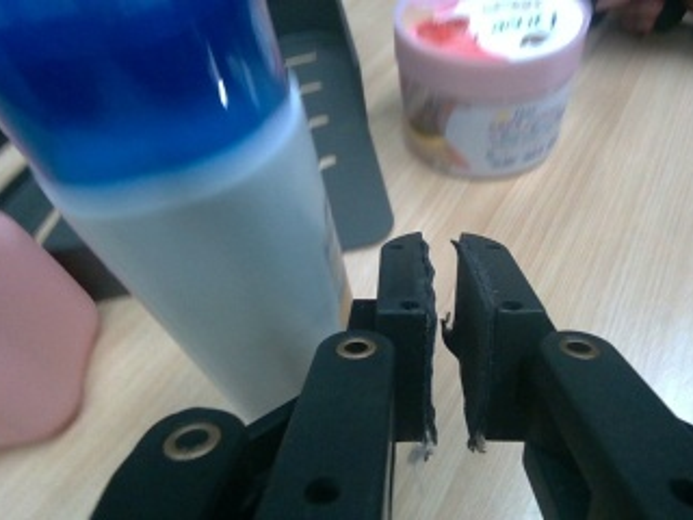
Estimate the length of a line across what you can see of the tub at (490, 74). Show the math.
True size ≈ 8.3 cm
Edges: (401, 89), (568, 89)
Size in pixels = 568 - 401 = 167 px
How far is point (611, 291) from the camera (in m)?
0.21
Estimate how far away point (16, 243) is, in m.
0.17
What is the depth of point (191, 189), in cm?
7.7
